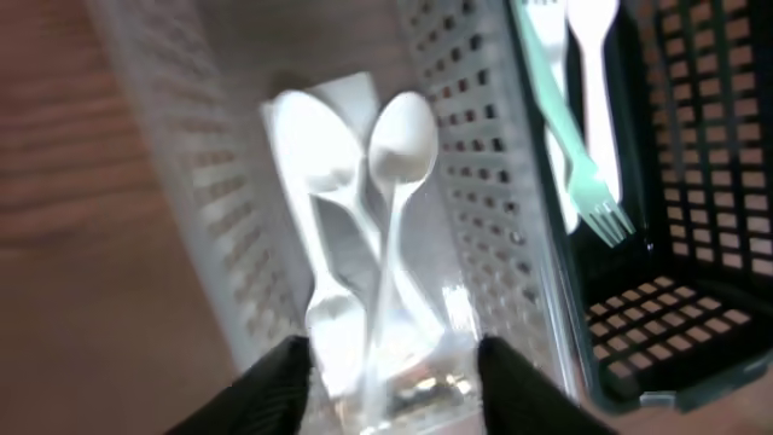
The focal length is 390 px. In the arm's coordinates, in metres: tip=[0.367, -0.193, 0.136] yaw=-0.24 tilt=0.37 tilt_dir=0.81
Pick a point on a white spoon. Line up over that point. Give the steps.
White spoon: at (401, 134)
Where the gripper would land: (341, 244)
Offset right in the image: about 0.032 m
Offset up in the image: about 0.062 m
Image right, in the arm's axes = (cos(yaw), sin(yaw)) = (cos(-0.24), sin(-0.24)) = (0.971, -0.238)
Image up, in the arm's axes = (-sin(yaw), cos(yaw)) = (0.238, 0.971)
Move = offset right * image right + offset up * image up = 0.032 * (0.971, -0.238) + 0.062 * (0.238, 0.971) = (0.046, 0.053) m
New position = tip + move = (0.367, -0.193) + (0.046, 0.053) = (0.413, -0.140) m
Length of the move = sqrt(0.046^2 + 0.053^2) = 0.070 m
Lined up to begin with (within 0.02 m)? 0.070 >= 0.02, so no
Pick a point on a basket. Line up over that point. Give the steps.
Basket: at (701, 181)
Where the gripper would land: (341, 244)
Offset right in the image: about 0.203 m
Offset up in the image: about 0.039 m
Image right, in the arm's axes = (cos(yaw), sin(yaw)) = (cos(-0.24), sin(-0.24)) = (0.971, -0.238)
Image up, in the arm's axes = (-sin(yaw), cos(yaw)) = (0.238, 0.971)
Move = offset right * image right + offset up * image up = 0.203 * (0.971, -0.238) + 0.039 * (0.238, 0.971) = (0.206, -0.010) m
New position = tip + move = (0.367, -0.193) + (0.206, -0.010) = (0.573, -0.203) m
Length of the move = sqrt(0.206^2 + (-0.010)^2) = 0.206 m
Lined up to begin with (within 0.02 m)? 0.206 >= 0.02, so no
